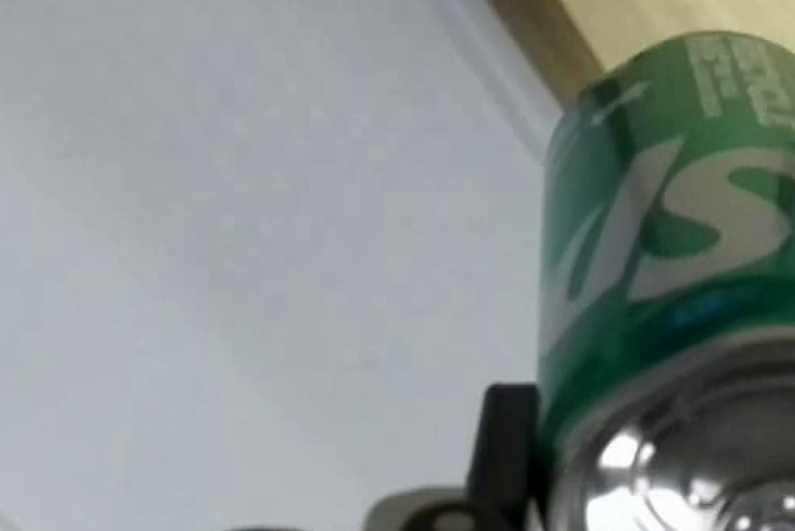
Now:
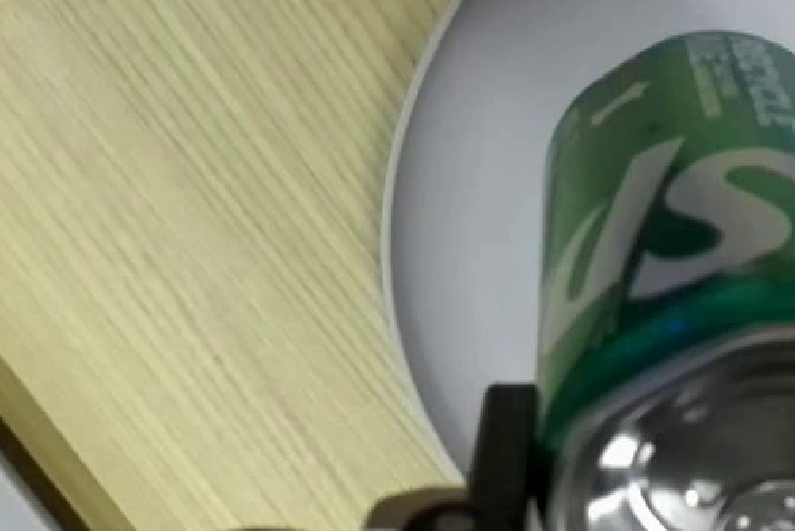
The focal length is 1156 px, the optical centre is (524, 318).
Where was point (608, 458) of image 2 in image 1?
moved
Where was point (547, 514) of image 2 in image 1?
moved
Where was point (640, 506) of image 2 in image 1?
moved
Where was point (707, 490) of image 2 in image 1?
moved
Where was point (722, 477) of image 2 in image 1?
moved
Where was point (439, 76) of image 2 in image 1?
out of view
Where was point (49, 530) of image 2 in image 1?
out of view
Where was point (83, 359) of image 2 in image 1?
out of view
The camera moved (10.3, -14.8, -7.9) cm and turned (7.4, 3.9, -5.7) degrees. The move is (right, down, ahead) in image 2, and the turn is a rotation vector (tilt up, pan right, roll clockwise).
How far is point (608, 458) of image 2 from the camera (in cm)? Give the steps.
Match in image 1: it moved, so can't triangulate
Depth by eye ≈ 13.9 cm
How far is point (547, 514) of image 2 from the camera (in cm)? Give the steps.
Match in image 1: it moved, so can't triangulate
Depth by eye ≈ 14.2 cm
